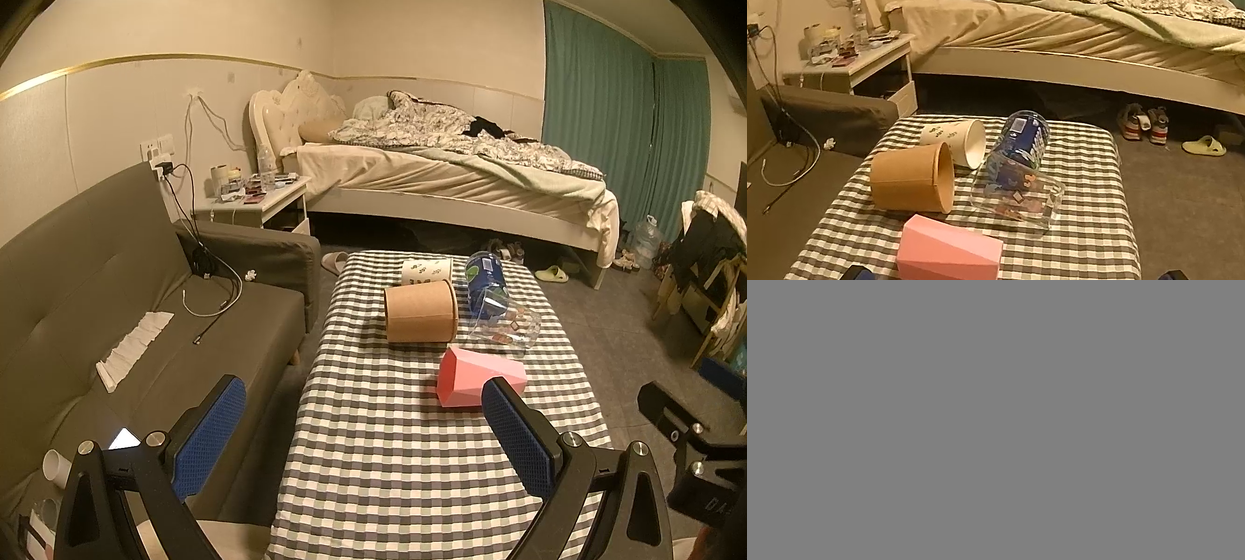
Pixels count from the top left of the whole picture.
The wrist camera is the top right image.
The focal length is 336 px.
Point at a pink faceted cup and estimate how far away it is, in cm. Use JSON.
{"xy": [950, 255], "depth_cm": 29.7}
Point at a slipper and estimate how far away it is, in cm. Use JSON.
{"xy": [1206, 146], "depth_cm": 145.4}
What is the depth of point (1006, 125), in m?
0.47
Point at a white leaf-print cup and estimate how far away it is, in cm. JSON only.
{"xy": [956, 137], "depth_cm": 44.9}
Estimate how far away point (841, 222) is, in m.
0.39
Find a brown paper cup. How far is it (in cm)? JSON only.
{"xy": [912, 178], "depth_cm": 36.2}
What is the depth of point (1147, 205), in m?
1.17
